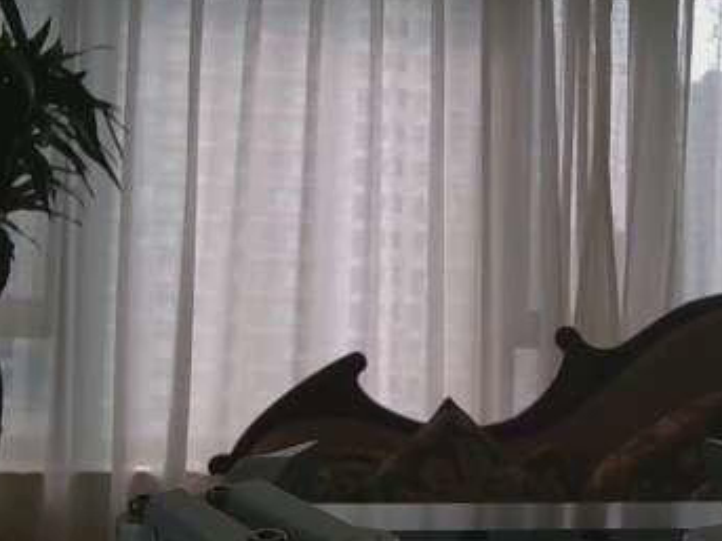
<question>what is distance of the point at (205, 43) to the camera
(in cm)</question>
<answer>271.8 centimeters</answer>
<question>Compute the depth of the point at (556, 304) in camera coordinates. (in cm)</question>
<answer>270.1 centimeters</answer>
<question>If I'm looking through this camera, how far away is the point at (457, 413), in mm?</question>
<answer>1862 millimeters</answer>
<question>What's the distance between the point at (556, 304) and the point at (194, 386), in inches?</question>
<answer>46.8 inches</answer>
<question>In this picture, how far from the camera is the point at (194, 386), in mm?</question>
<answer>2674 millimeters</answer>
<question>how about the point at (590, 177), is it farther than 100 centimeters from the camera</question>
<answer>yes</answer>
